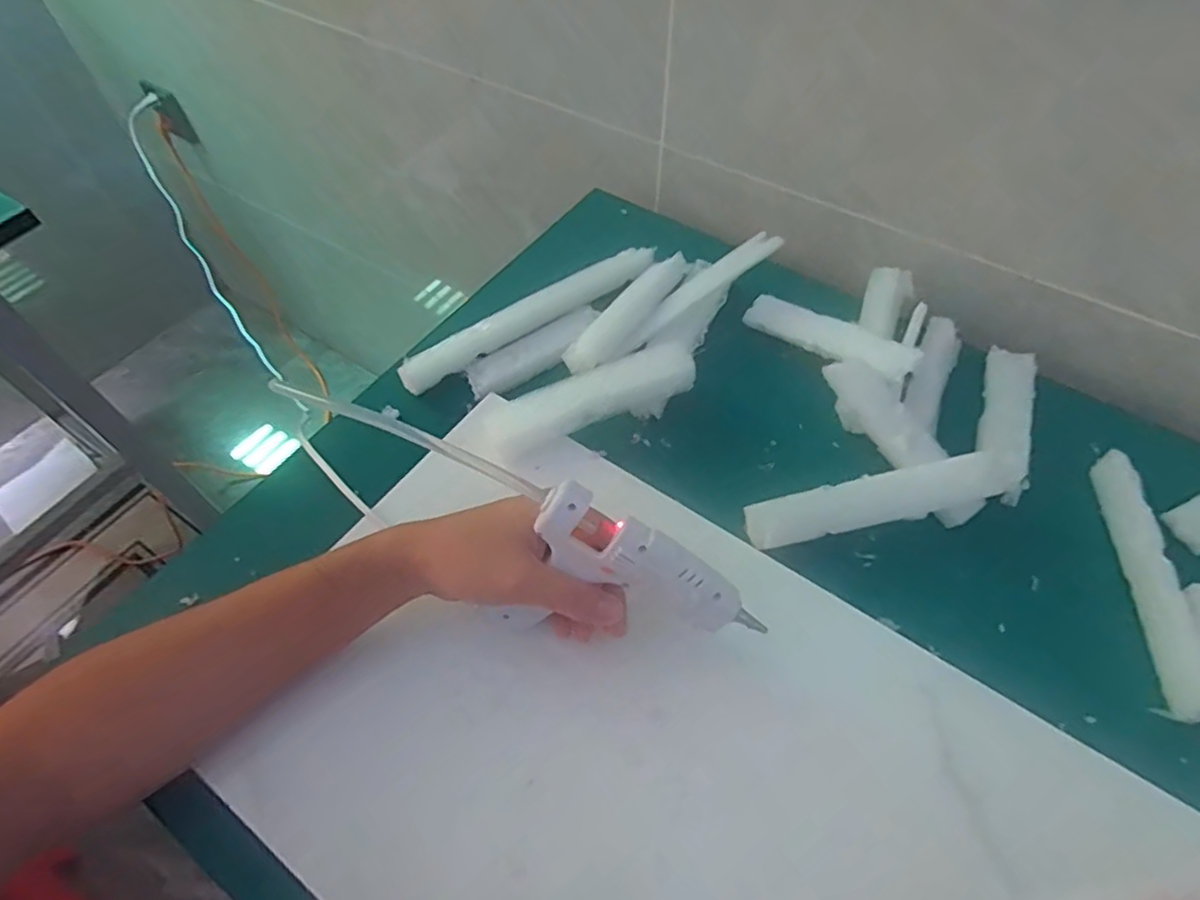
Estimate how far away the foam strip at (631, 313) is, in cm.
53.2
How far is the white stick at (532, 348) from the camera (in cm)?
53.1
